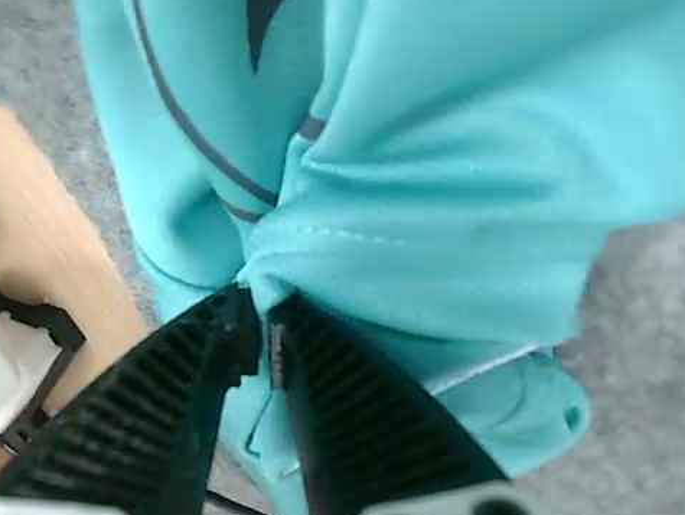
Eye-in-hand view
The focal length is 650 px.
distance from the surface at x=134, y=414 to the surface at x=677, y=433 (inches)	4.7
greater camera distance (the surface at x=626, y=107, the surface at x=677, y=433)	surface at x=677, y=433
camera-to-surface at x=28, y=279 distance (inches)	7.6
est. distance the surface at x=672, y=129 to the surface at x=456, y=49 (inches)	1.4
